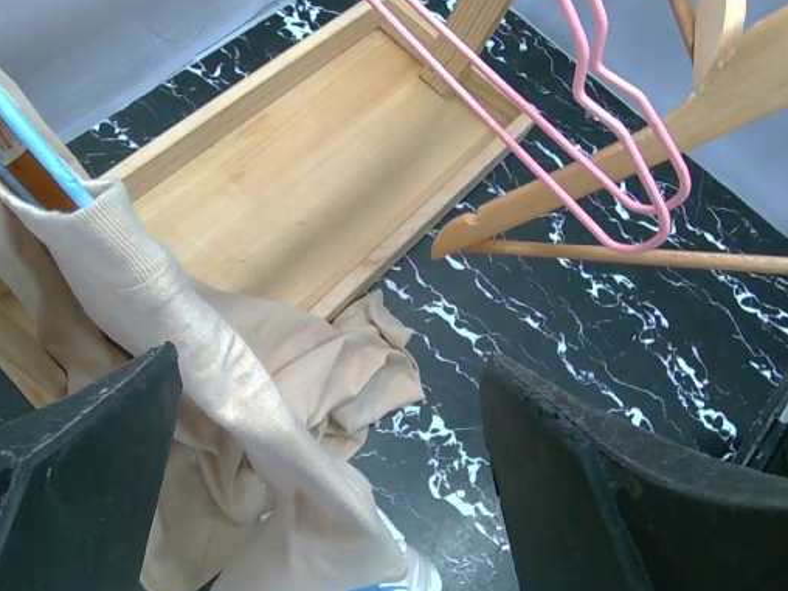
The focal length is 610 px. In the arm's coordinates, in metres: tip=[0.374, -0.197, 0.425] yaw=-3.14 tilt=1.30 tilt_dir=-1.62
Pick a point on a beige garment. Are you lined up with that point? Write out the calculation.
Beige garment: at (242, 352)
Spot straight below the gripper: (242, 497)
Offset right in the picture ≈ -0.019 m
Offset up in the picture ≈ 0.010 m
Picture right, in the arm's axes = (cos(yaw), sin(yaw)) = (cos(-3.14), sin(-3.14)) = (-1.000, -0.002)
Picture up, in the arm's axes = (-sin(yaw), cos(yaw)) = (0.002, -1.000)
Move = offset right * picture right + offset up * picture up = -0.019 * (-1.000, -0.002) + 0.010 * (0.002, -1.000) = (0.019, -0.010) m
Target = tip + move = (0.374, -0.197) + (0.019, -0.010) = (0.393, -0.207) m
Length of the move = sqrt(0.019^2 + (-0.010)^2) = 0.021 m
Lined up (within 0.02 m)? 0.021 >= 0.02, so no
